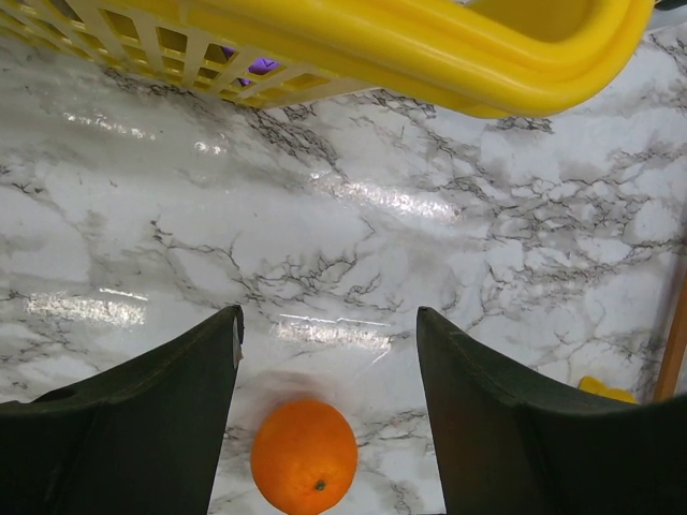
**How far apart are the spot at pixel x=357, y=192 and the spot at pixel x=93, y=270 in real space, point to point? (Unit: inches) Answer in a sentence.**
My estimate is 7 inches.

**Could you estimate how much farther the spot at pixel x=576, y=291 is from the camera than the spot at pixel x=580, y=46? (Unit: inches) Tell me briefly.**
Around 13 inches, I think.

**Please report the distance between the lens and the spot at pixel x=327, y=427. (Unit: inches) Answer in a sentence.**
I'd say 11 inches.

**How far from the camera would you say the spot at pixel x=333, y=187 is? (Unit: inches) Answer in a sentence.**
That's 12 inches.

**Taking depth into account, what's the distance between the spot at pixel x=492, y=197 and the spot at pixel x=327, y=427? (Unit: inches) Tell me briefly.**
Looks like 9 inches.

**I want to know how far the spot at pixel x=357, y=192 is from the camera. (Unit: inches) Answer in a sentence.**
The depth is 13 inches.

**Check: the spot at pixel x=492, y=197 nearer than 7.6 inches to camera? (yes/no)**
no

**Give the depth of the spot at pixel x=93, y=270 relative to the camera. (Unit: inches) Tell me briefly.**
11 inches.

